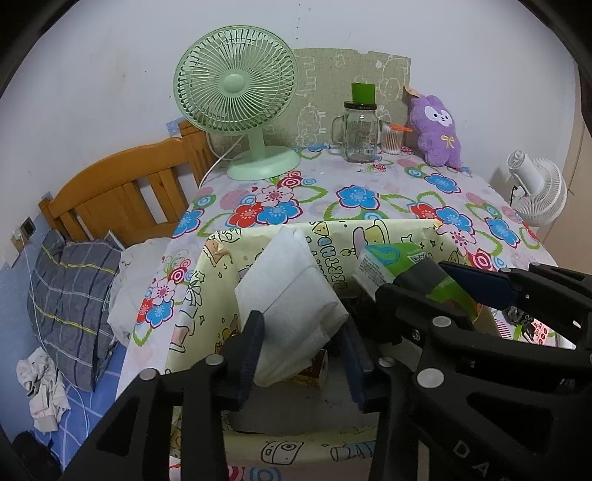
**Question:** What's the camera's distance to the spot at pixel (x=268, y=233) (cm)? A rough figure will do.
**Answer:** It's about 17 cm away.

**Question:** Is the separation between the spot at pixel (x=273, y=159) and the camera under 22 cm? True or false?
**Answer:** False.

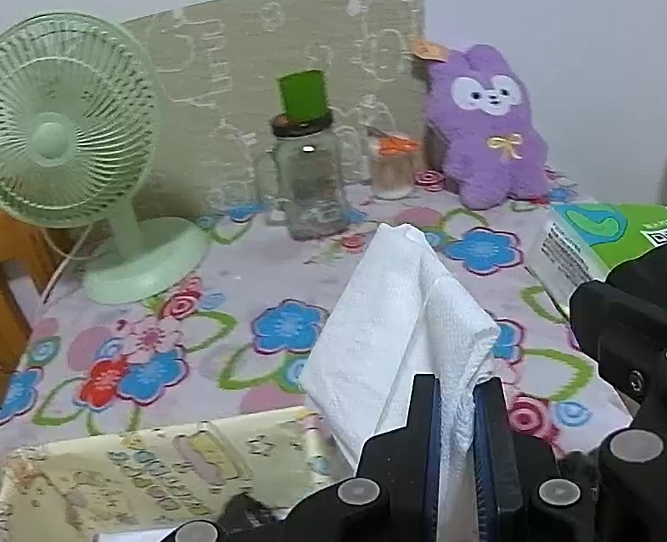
**Question:** What's the camera's distance to the spot at pixel (x=629, y=83) (cm)? A rough figure will do.
**Answer:** It's about 70 cm away.

**Question:** Is the separation between the spot at pixel (x=595, y=169) and the camera under 170 cm? True or false?
**Answer:** True.

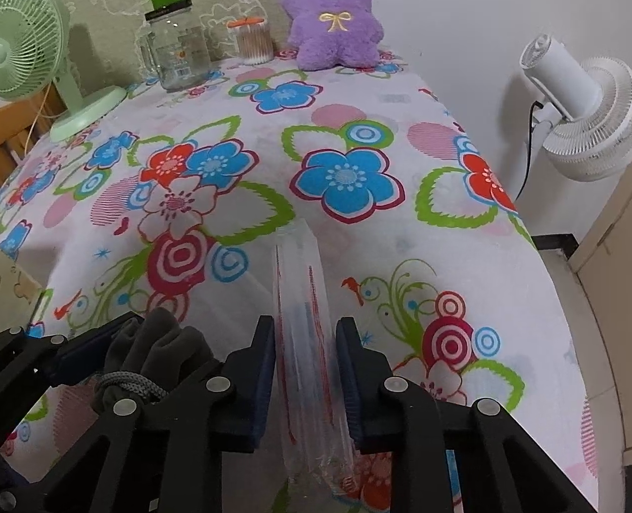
**Question:** What's the camera's distance to the spot at pixel (x=457, y=6) (cm)? A rough figure will do.
**Answer:** It's about 38 cm away.

**Question:** Is the separation between the spot at pixel (x=556, y=329) and the camera under 20 cm? True or false?
**Answer:** True.

